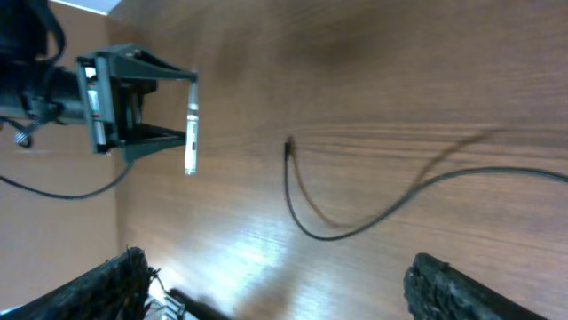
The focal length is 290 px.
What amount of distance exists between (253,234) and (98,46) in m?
0.80

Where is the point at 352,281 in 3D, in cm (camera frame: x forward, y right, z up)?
(35.3, 8.8, -15.0)

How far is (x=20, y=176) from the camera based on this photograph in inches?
29.65

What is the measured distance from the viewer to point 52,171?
2.615 feet

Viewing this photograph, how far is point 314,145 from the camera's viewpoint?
1.256 ft

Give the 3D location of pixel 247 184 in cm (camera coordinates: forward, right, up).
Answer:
(47.7, -5.7, -4.2)

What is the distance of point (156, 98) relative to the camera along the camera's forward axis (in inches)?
27.01

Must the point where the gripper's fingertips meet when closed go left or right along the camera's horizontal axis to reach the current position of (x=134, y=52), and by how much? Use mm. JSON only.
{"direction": "left", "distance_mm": 152}

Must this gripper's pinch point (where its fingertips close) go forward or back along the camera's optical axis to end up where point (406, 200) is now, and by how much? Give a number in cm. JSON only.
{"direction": "forward", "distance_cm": 21.2}

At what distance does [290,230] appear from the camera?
1.370ft

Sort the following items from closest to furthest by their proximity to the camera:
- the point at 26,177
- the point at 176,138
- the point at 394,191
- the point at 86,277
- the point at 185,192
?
1. the point at 86,277
2. the point at 394,191
3. the point at 176,138
4. the point at 185,192
5. the point at 26,177

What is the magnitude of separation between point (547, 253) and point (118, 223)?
0.99 m

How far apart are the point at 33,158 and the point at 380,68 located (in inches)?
35.64

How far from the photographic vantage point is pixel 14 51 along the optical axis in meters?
0.27

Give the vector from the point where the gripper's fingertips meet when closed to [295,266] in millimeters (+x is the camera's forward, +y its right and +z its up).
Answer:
(318, 21, -119)

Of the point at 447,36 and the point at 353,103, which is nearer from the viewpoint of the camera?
the point at 447,36

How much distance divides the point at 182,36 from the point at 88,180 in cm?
55.2

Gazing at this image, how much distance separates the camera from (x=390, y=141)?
0.32 m

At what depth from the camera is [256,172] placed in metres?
0.46

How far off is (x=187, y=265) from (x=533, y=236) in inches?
22.99

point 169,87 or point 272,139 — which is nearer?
point 272,139

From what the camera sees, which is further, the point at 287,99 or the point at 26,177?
the point at 26,177

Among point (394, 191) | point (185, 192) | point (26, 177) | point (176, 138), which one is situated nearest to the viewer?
point (394, 191)

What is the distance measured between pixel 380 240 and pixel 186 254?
1.460ft

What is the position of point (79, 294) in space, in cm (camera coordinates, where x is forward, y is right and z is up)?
(6.4, -4.6, -3.1)

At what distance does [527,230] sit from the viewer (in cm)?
24.0

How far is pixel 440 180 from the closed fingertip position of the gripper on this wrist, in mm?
246
